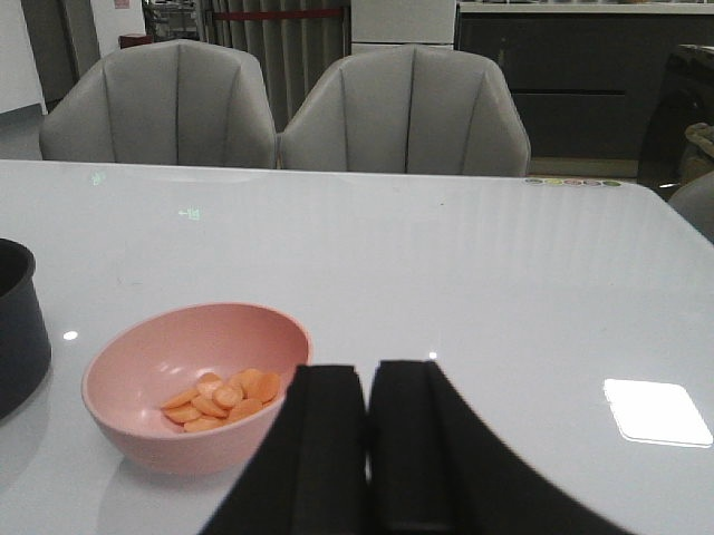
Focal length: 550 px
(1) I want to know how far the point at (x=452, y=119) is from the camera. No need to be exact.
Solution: 111 cm, roughly.
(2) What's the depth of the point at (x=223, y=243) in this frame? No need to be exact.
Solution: 64 cm.
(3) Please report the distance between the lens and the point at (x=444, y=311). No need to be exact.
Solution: Roughly 50 cm from the viewpoint.
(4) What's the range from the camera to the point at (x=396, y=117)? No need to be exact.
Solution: Its depth is about 115 cm.
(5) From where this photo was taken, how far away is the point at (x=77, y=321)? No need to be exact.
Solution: It's 48 cm away.
